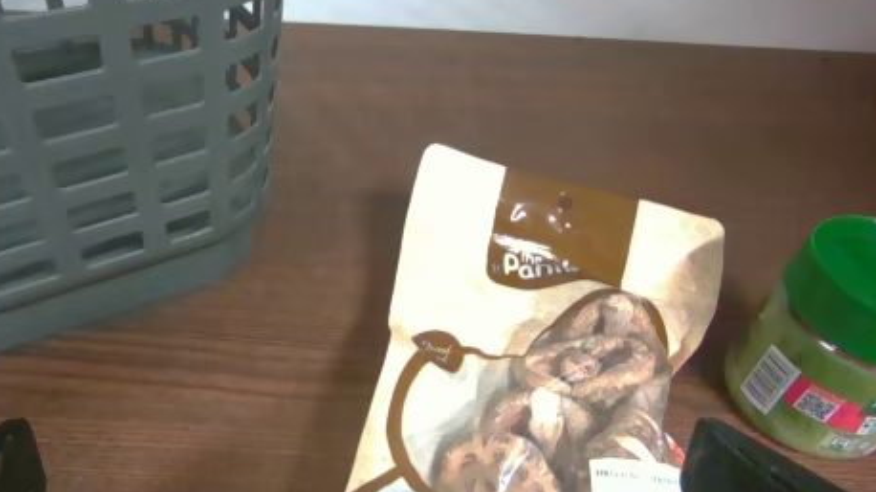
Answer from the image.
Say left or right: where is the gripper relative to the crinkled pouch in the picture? left
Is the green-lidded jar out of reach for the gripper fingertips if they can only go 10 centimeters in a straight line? yes
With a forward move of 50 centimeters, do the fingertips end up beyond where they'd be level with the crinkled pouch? yes
